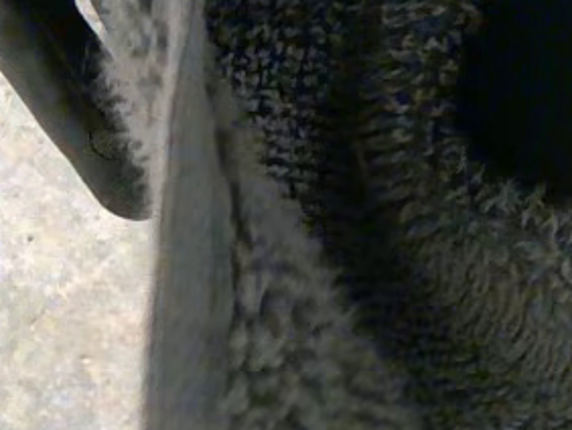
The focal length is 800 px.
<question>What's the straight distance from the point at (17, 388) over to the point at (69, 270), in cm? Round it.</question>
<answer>10 cm</answer>
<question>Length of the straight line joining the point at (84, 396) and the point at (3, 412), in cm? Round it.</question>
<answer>6 cm</answer>
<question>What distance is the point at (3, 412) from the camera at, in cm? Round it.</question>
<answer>66 cm</answer>
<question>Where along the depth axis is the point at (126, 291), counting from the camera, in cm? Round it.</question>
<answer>69 cm</answer>
